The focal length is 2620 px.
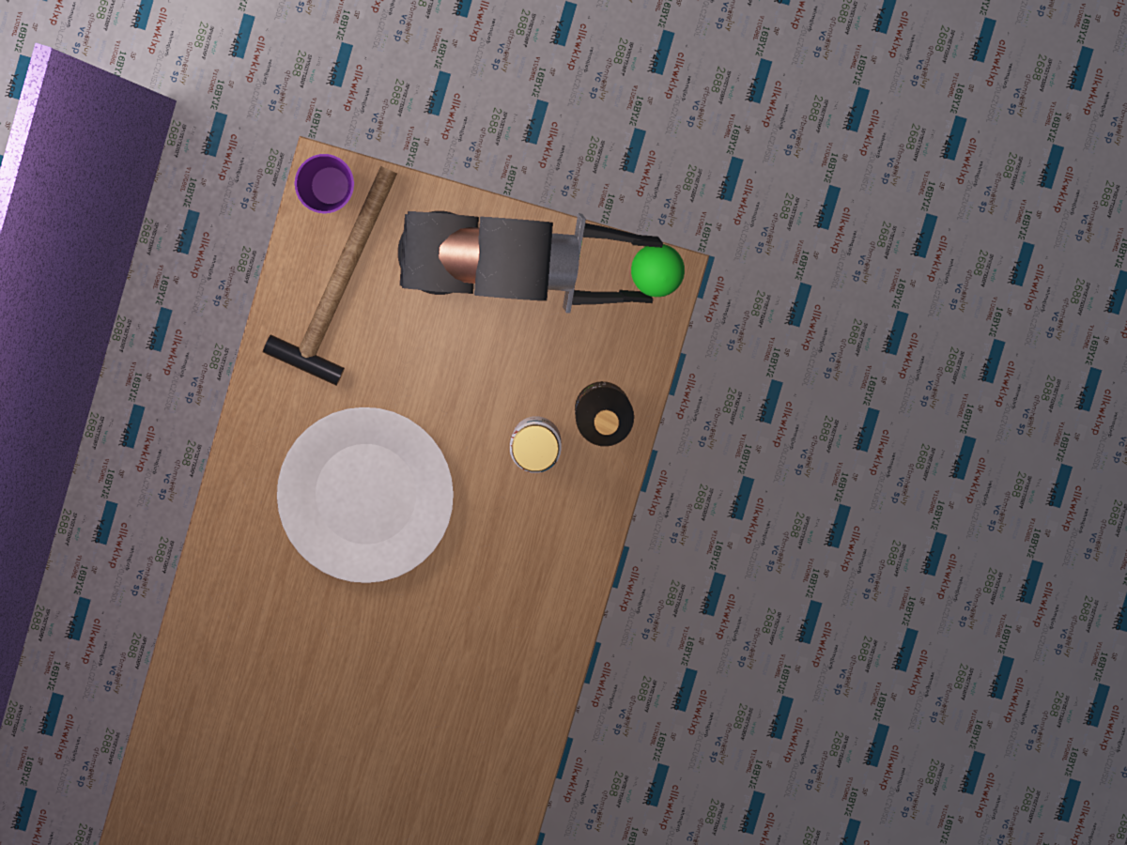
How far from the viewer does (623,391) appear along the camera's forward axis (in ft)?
11.632

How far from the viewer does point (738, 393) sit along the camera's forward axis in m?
4.186

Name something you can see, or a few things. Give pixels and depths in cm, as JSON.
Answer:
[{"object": "plate", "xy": [364, 495], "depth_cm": 357.5}, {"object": "jar", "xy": [535, 444], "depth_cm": 343.1}]

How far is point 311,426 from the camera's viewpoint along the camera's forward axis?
139.86 inches

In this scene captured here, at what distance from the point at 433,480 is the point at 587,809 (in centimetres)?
88.5

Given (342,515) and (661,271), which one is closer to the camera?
(661,271)

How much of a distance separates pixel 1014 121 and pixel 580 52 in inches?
27.46

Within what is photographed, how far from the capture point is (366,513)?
357.6 centimetres

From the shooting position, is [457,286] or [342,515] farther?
[342,515]

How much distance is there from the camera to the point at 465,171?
4163 millimetres

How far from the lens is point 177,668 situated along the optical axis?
3.593 meters

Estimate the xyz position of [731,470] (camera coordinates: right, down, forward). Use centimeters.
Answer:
(26.8, 7.7, 419.4)

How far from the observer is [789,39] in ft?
13.622

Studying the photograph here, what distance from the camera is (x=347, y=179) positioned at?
3.533 meters

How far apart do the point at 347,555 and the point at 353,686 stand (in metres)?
0.183

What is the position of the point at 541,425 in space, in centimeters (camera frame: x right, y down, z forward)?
(-2.9, 0.4, 343.1)

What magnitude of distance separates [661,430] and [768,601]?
325 millimetres

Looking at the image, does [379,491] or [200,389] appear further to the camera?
[200,389]
